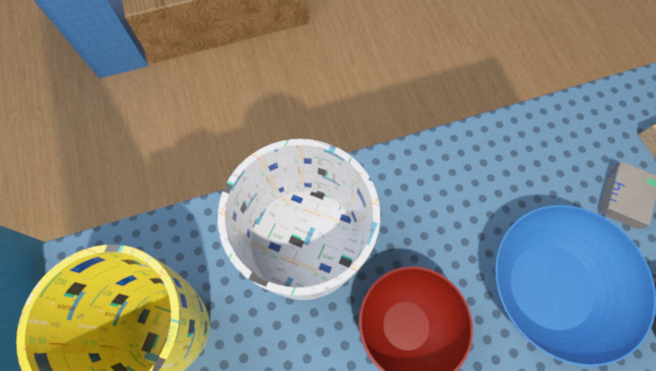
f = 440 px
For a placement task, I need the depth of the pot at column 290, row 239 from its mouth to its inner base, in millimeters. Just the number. 93
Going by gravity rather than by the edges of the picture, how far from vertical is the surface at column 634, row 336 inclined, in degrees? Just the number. 24
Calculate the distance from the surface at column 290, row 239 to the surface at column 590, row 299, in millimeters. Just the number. 279
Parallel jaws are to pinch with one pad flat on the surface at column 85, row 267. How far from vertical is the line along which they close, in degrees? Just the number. 89
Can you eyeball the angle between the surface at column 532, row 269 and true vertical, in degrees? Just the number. 90
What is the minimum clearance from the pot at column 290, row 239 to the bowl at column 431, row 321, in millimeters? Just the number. 17
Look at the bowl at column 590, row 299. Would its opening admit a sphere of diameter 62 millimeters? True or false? true
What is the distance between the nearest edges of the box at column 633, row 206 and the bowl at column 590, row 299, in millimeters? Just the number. 32
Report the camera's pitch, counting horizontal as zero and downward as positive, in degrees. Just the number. 70
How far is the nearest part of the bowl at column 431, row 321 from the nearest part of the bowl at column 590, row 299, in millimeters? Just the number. 30
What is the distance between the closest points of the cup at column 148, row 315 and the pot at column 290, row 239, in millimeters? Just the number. 35
